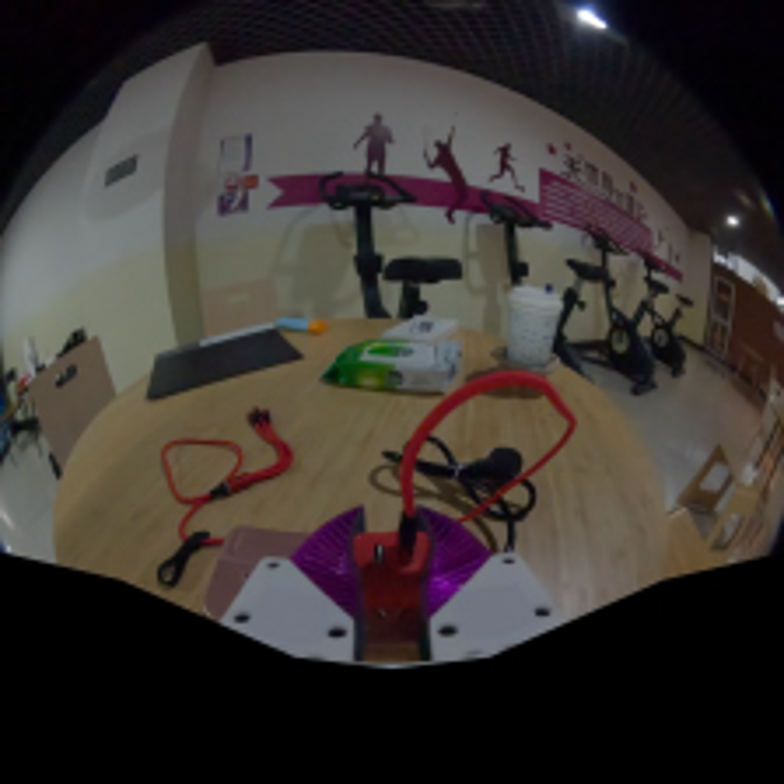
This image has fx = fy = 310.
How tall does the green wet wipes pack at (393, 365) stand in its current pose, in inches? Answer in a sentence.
Its top is 1.7 inches up.
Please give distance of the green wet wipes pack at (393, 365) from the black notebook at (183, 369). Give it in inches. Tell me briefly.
~16.3 inches
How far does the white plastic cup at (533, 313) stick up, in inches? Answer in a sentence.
I'd say 5.9 inches.
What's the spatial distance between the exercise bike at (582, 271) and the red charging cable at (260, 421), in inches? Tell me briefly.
68.0 inches or so.
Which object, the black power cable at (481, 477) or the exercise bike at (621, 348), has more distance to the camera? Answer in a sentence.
I'd go with the exercise bike.
